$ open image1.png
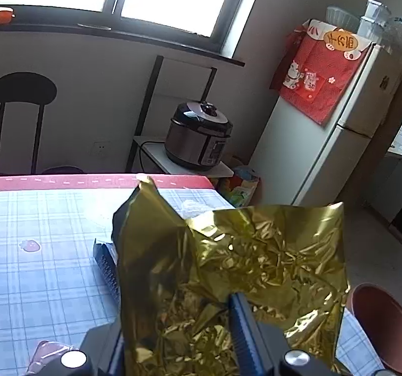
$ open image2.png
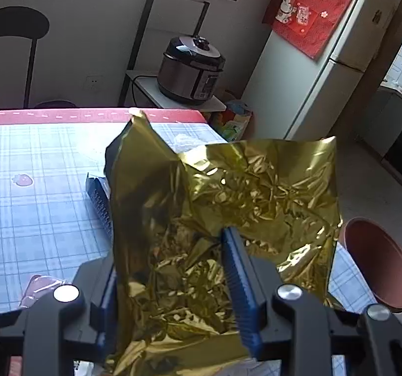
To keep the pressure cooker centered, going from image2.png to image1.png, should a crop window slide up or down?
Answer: down
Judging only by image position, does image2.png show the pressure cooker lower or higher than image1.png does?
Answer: higher
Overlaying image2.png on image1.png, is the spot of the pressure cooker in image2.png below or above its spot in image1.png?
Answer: above
